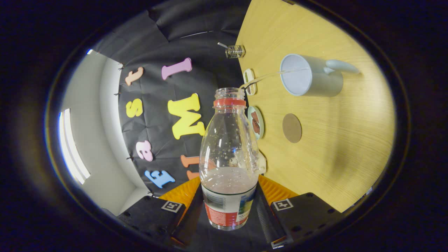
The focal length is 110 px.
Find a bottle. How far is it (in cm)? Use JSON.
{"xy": [229, 169], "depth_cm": 9.2}
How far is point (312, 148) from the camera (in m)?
0.231
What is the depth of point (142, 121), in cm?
89.9
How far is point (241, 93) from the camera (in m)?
0.104
